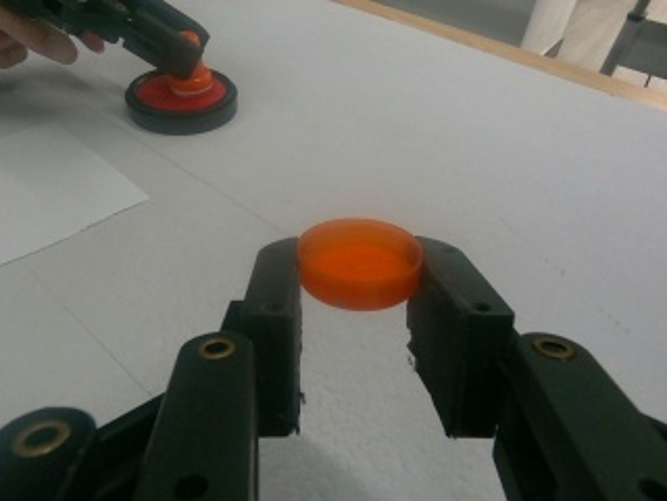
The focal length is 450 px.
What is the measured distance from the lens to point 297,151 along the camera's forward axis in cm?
26.6

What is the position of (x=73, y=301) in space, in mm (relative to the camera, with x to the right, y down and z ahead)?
(-104, 20, 177)

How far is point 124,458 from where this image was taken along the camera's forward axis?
0.06m

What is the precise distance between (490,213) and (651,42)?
4.883 feet

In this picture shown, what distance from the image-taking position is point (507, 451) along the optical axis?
0.07 m

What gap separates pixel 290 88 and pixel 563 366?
0.967ft

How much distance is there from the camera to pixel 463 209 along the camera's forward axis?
0.793ft

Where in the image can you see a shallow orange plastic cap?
(359,259)

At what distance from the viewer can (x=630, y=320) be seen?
19.8 centimetres

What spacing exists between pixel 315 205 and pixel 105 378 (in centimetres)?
12.5

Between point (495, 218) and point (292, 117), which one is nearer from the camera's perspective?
point (495, 218)

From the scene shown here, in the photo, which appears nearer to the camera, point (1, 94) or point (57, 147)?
point (57, 147)

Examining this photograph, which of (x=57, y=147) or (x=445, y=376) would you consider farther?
(x=57, y=147)

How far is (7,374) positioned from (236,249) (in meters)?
0.10

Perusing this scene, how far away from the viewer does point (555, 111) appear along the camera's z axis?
0.33 meters

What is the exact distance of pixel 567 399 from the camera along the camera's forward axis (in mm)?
59

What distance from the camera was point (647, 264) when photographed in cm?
22.4

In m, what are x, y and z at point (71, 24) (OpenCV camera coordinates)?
(-0.143, -0.123, 0.240)
